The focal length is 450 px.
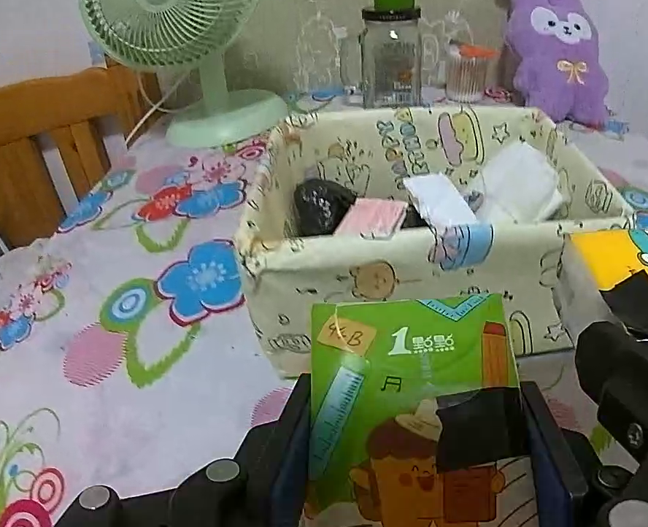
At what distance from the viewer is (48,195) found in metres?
0.80

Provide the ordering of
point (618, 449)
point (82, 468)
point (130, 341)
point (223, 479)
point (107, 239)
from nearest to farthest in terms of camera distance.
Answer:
point (223, 479)
point (618, 449)
point (82, 468)
point (130, 341)
point (107, 239)

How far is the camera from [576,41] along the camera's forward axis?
469 mm

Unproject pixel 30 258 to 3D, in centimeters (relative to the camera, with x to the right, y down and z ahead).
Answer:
(-32.6, -0.7, 41.7)

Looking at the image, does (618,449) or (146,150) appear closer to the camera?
(618,449)

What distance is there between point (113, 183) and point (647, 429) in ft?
1.83

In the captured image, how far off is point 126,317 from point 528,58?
54.5 cm

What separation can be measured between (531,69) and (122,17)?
19.66 inches

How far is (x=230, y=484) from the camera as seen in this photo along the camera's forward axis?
0.239ft

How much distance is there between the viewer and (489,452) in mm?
86

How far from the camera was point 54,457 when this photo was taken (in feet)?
0.75

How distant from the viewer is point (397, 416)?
9.5 cm

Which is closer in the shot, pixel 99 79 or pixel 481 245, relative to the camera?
pixel 481 245

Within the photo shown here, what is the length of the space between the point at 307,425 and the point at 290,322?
4.67 inches

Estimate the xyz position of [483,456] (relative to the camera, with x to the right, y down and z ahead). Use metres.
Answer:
(0.033, 0.042, 0.085)

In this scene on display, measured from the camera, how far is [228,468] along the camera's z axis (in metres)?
0.08

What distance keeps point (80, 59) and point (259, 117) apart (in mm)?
393

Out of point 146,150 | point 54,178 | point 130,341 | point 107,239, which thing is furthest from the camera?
point 54,178

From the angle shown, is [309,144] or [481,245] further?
[309,144]

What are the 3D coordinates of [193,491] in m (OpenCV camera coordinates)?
(-0.025, 0.040, 0.071)

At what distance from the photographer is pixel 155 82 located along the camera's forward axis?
66.0 centimetres

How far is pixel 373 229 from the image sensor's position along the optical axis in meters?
0.28

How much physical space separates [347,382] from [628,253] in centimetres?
8.2
